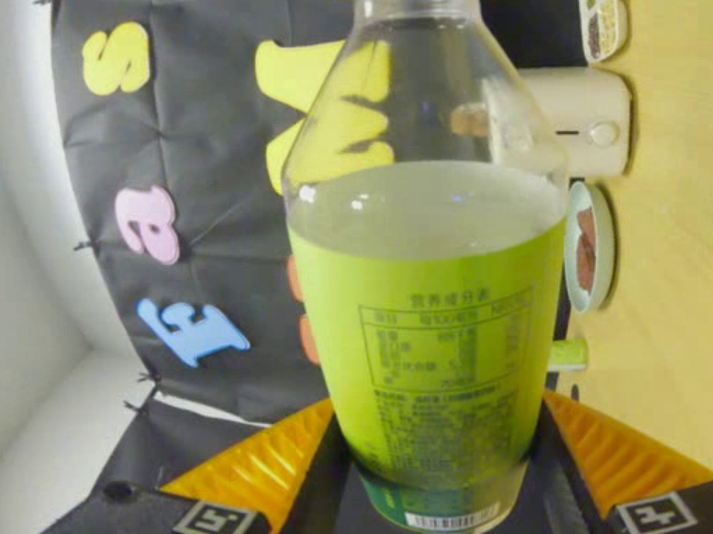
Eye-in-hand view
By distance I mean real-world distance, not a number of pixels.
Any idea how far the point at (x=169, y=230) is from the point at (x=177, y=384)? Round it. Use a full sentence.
From the point at (x=169, y=230) to the point at (x=177, y=384) it is 0.69m.
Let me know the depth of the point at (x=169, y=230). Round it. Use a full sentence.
The depth of the point at (x=169, y=230) is 1.10m.
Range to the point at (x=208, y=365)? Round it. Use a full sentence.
From the viewpoint of this photo, the point at (x=208, y=365) is 1.35m away.
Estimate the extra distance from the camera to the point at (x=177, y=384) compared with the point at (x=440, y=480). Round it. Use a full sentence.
The point at (x=177, y=384) is farther from the camera than the point at (x=440, y=480) by 1.34m.
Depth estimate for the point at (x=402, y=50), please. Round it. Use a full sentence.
As far as I can tell, the point at (x=402, y=50) is 0.07m from the camera.
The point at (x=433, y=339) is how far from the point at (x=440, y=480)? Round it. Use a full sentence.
The estimated distance from the point at (x=433, y=339) to the point at (x=440, y=480) is 0.06m.
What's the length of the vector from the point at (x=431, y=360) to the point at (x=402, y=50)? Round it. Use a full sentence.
The direct distance between the point at (x=431, y=360) and the point at (x=402, y=50) works out to 0.07m.
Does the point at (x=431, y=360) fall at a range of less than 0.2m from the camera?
Yep.
